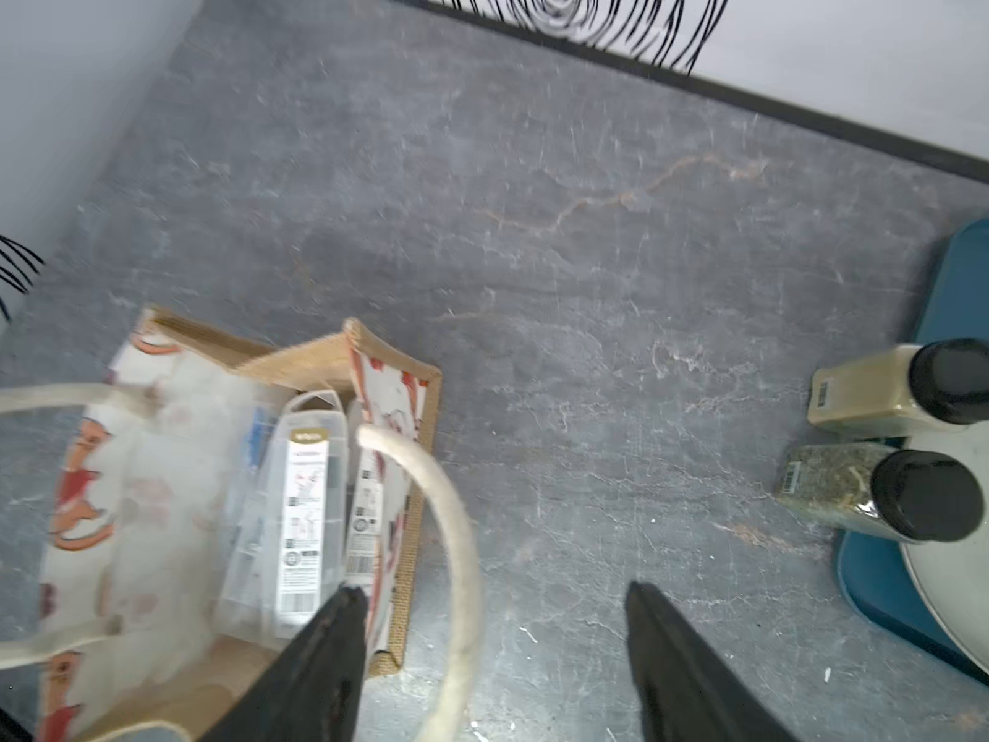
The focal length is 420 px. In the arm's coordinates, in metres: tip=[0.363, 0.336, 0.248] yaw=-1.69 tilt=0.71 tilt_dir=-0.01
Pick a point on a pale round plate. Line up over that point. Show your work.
Pale round plate: at (971, 578)
Spot straight below the gripper: (528, 517)
Offset right in the picture ≈ 0.294 m
Offset up in the picture ≈ -0.031 m
Picture right, in the arm's axes = (cos(yaw), sin(yaw)) = (cos(-1.69), sin(-1.69)) = (-0.119, -0.993)
Picture up, in the arm's axes = (-sin(yaw), cos(yaw)) = (0.993, -0.119)
Move = offset right × picture right + offset up × picture up = 0.294 × (-0.119, -0.993) + (-0.031) × (0.993, -0.119) = (-0.066, -0.288) m
New position = tip + move = (0.363, 0.336) + (-0.066, -0.288) = (0.297, 0.048) m
Length of the move = √((-0.066)² + (-0.288)²) = 0.295 m
Lined up before moving (within 0.02 m)? 0.295 ≥ 0.02, so no
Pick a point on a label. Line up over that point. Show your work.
Label: at (299, 570)
Spot straight below the gripper: (528, 517)
Offset right in the picture ≈ -0.130 m
Offset up in the picture ≈ -0.022 m
Picture right, in the arm's axes = (cos(yaw), sin(yaw)) = (cos(-1.69), sin(-1.69)) = (-0.119, -0.993)
Picture up, in the arm's axes = (-sin(yaw), cos(yaw)) = (0.993, -0.119)
Move = offset right × picture right + offset up × picture up = -0.130 × (-0.119, -0.993) + (-0.022) × (0.993, -0.119) = (-0.006, 0.132) m
New position = tip + move = (0.363, 0.336) + (-0.006, 0.132) = (0.357, 0.468) m
Length of the move = √((-0.006)² + 0.132²) = 0.132 m
Lined up before moving (within 0.02 m)? 0.132 ≥ 0.02, so no
